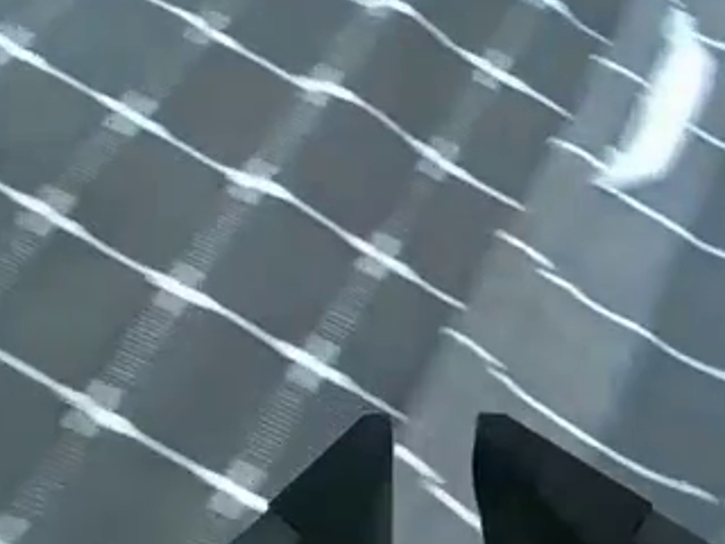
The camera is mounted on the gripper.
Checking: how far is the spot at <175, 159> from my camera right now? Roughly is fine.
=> 17 cm.
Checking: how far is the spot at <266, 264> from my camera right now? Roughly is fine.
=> 17 cm.
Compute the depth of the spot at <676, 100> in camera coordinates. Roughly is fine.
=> 21 cm.
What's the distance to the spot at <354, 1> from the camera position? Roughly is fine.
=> 20 cm.
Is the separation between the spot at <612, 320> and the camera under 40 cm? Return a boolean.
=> True
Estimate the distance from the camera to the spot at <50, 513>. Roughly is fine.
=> 14 cm.
